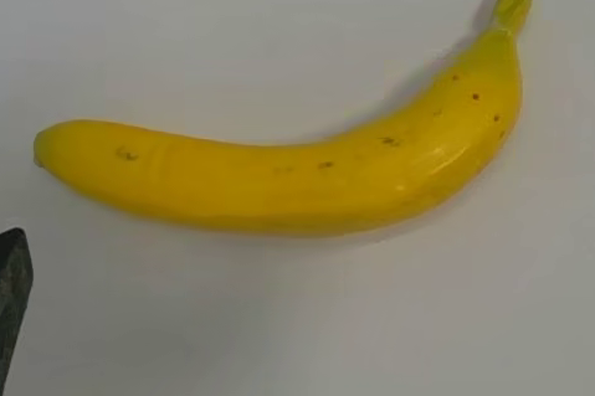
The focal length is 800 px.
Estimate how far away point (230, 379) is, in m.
0.320
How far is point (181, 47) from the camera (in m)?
0.336
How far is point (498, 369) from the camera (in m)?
0.289
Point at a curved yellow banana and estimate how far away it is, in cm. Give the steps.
Position in the image: (349, 183)
Opposite edges: (118, 207), (519, 80)
Size in pixels = √((519 − 118)² + (207 − 80)²) = 421 px
Real size ≈ 15.1 cm
Depth = focal length × real size / size in pixels = 800 × 15.1 / 421 = 28.7 cm
